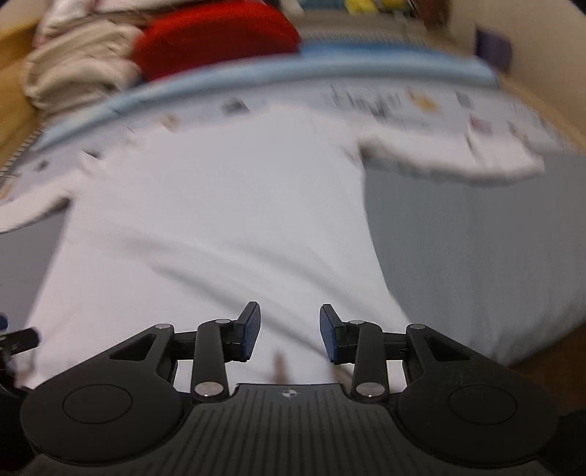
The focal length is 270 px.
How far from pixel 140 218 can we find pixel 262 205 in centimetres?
17.0

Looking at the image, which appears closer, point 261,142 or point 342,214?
point 342,214

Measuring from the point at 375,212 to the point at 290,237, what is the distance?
0.11m

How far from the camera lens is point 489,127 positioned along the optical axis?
1.516ft

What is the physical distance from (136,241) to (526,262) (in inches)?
19.26

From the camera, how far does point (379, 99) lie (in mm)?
536

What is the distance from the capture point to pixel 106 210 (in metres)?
0.35

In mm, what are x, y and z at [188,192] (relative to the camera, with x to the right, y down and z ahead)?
(-142, -73, 358)

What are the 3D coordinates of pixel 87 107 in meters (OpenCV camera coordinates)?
(-0.776, -0.525, 0.731)

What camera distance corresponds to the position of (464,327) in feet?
0.69

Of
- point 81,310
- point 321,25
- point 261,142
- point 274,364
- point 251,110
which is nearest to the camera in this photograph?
point 274,364

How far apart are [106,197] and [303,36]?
4.137 feet

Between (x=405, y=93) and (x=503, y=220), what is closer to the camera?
(x=503, y=220)

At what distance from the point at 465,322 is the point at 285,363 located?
0.17 metres

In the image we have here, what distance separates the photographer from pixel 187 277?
26.8 centimetres

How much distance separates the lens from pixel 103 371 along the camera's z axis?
0.177 feet

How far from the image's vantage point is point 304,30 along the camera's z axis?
3.556 feet

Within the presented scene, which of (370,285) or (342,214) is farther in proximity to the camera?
(342,214)

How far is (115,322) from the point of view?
23.8 centimetres

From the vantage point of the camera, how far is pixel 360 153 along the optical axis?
39.6 centimetres

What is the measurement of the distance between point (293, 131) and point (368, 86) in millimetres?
323

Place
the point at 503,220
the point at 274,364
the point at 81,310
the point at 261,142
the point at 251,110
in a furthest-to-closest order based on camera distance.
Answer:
the point at 251,110 > the point at 261,142 > the point at 503,220 > the point at 81,310 > the point at 274,364

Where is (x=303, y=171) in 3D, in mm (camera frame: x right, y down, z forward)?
(17, -101, 367)
